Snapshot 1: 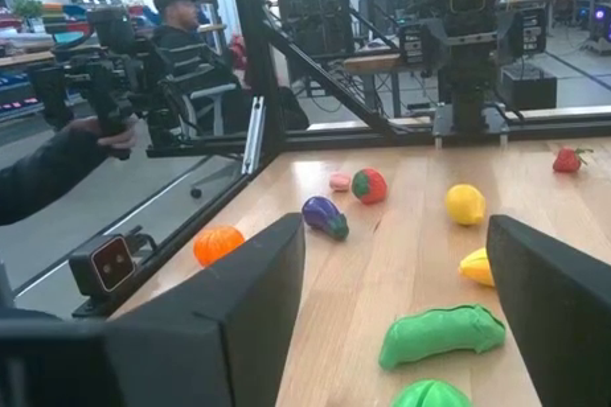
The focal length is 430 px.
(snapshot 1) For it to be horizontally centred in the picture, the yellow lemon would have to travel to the left.
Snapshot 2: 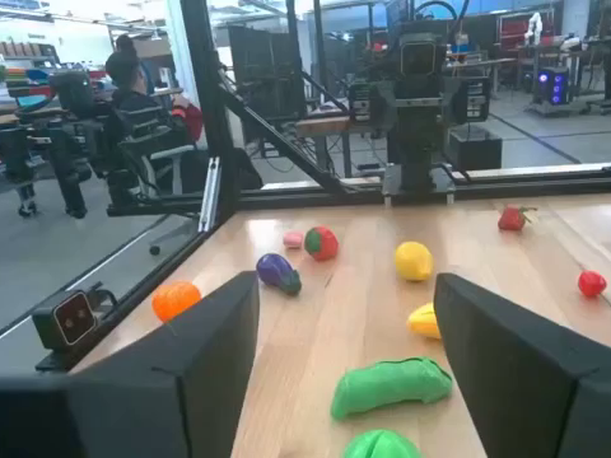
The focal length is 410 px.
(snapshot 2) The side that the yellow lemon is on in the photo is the right.
